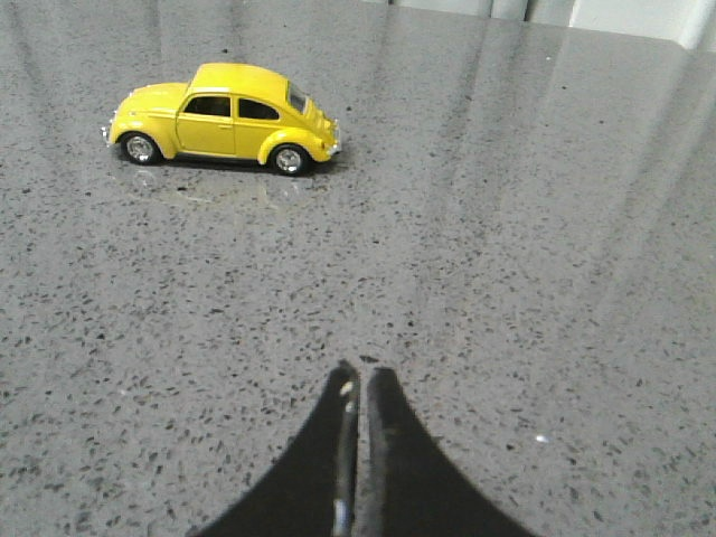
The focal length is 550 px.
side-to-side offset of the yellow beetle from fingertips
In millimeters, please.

54 mm left

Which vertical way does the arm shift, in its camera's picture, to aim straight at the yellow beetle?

up

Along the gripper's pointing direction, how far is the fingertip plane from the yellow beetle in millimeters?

162 mm

